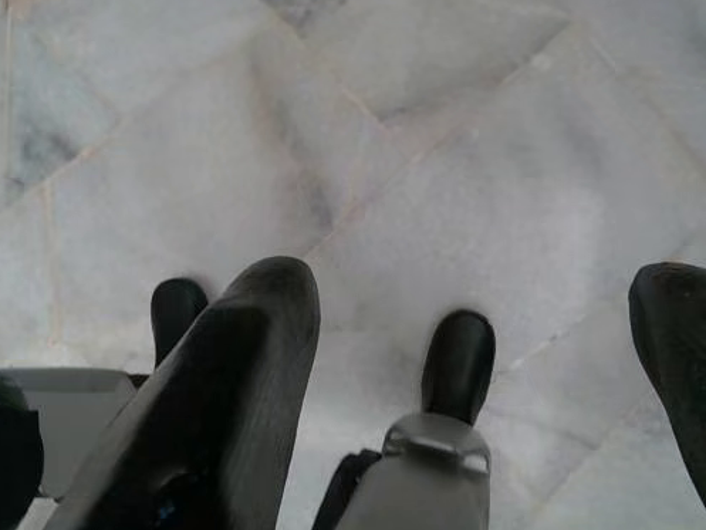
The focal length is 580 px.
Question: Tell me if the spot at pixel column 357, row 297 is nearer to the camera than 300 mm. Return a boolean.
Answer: False

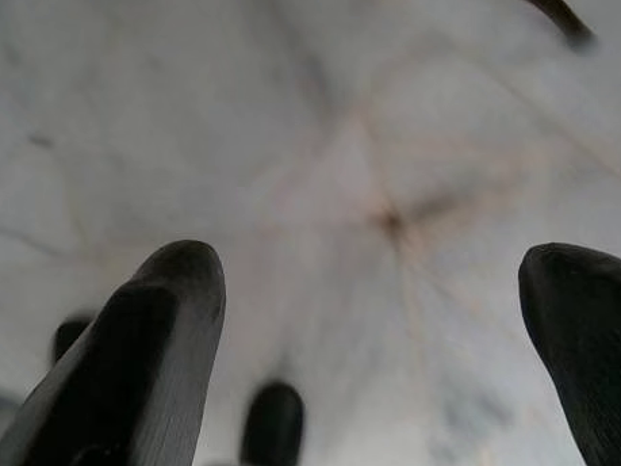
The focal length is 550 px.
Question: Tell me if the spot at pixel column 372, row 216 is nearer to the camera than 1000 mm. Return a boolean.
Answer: True

